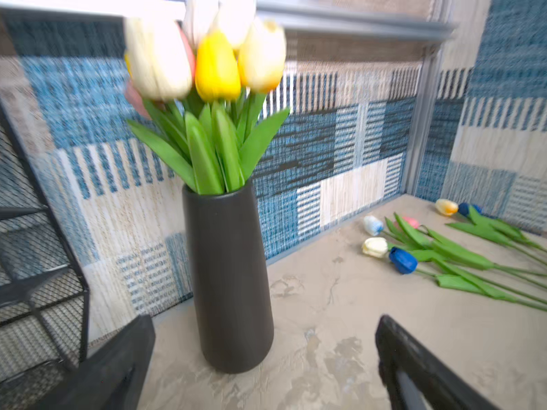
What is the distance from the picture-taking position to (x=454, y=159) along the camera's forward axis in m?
0.629

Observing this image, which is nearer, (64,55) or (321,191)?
(64,55)

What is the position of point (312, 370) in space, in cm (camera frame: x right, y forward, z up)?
(4.6, 28.3, -18.5)

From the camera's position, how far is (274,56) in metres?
0.163

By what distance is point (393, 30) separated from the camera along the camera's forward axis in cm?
42.1

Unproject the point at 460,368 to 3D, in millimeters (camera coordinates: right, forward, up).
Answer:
(216, 284, -177)

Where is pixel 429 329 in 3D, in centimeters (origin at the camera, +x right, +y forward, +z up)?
(20.9, 32.6, -15.6)

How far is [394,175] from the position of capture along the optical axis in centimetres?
69.4

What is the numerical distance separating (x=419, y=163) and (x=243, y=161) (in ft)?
2.179

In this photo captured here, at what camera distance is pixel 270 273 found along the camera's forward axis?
0.425m

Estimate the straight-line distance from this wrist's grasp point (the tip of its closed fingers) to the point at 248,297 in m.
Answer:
0.160

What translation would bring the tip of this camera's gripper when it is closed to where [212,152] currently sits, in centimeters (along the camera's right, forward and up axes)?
(-4.4, 8.7, 8.8)

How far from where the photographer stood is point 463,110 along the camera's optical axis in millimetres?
584

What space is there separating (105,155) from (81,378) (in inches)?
11.31

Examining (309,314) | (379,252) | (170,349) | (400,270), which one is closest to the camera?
(170,349)

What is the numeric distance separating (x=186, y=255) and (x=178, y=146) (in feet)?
0.771

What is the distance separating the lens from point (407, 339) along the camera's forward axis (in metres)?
0.083

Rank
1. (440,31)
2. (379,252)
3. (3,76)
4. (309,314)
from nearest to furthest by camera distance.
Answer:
(3,76) → (309,314) → (379,252) → (440,31)

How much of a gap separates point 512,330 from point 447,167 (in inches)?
17.20

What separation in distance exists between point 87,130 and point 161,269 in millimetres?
210

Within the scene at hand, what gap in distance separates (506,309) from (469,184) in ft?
1.213

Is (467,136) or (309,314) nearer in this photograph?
(309,314)

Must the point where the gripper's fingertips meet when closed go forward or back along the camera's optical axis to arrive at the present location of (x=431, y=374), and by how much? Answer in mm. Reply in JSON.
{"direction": "back", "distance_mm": 23}

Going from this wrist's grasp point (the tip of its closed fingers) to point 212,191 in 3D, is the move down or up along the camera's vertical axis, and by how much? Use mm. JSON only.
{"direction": "up", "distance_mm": 59}

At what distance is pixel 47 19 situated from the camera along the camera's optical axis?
0.200 meters

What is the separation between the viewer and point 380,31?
0.402 meters

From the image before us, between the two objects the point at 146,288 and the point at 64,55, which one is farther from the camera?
the point at 146,288
